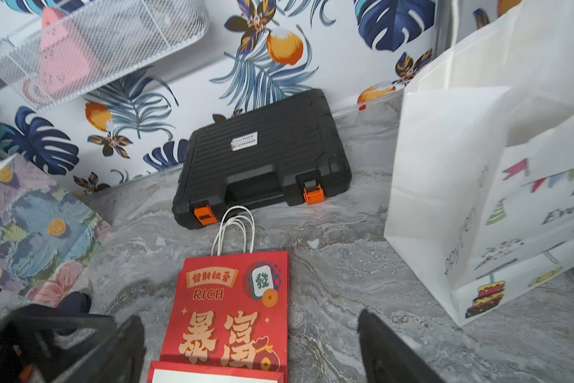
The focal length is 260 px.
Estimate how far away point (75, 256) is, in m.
0.642
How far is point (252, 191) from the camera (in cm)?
56.2
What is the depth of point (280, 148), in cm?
56.4
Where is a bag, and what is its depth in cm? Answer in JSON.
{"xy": [515, 175], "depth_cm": 18.3}
